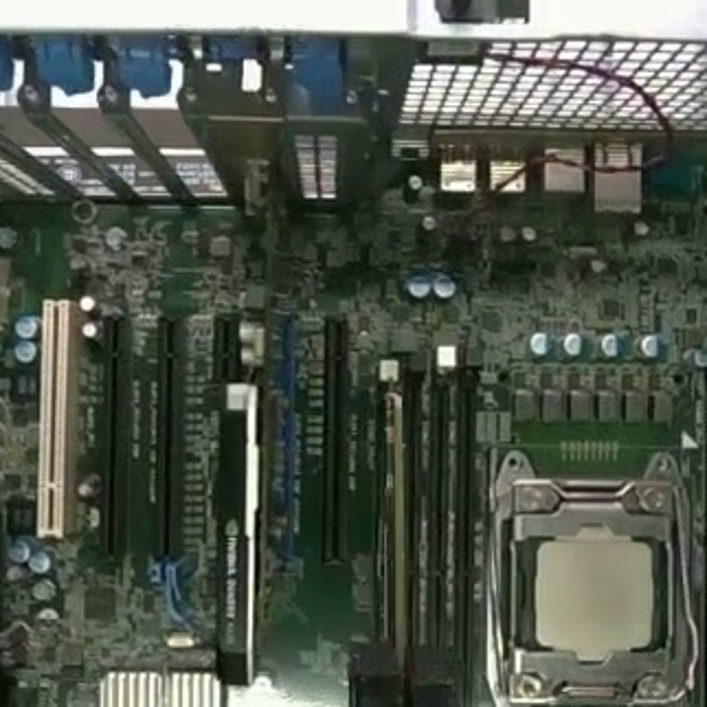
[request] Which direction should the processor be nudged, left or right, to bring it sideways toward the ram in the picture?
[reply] left
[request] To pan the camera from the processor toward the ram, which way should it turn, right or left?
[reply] left
